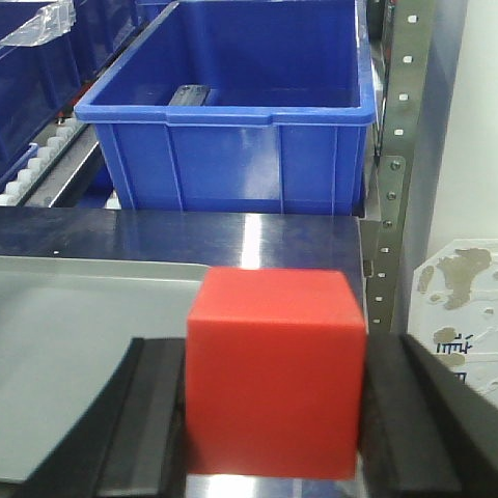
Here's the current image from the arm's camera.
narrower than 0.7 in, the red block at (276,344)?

no

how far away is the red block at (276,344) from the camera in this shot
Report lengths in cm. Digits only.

9.1

